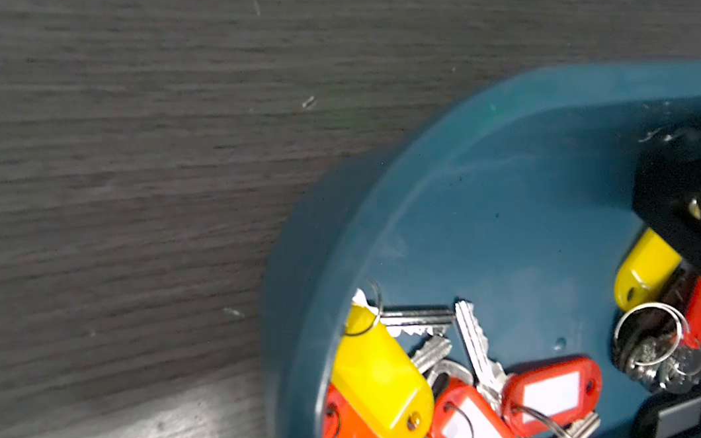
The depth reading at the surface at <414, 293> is 13.2 centimetres.
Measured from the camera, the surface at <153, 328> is 10.6 centimetres away.
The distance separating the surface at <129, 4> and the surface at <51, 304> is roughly 6.6 centimetres.
